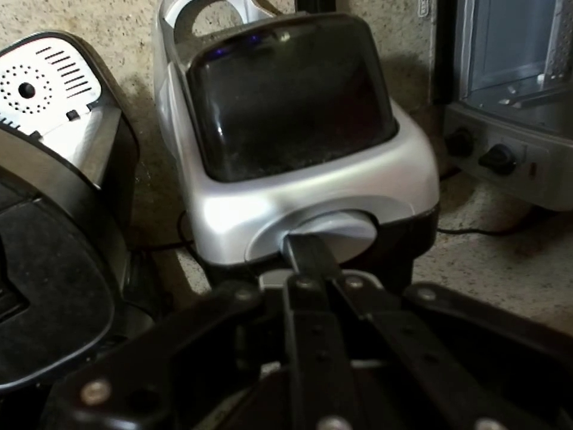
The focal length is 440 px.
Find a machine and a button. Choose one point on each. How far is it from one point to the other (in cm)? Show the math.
Machine: pixel (303, 154), depth ≈ 17.6 cm
Button: pixel (499, 160), depth ≈ 50.5 cm
Difference in the image plane ≈ 28.9 cm
Depth difference = 50.5 - 17.6 = 32.9 cm
Distance = sqrt(difference in the image plane^2 + depth difference^2) = sqrt(28.9^2 + 32.9^2) = 43.8 cm
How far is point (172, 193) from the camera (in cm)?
61.6
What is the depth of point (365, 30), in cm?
17.9
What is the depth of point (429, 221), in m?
0.185
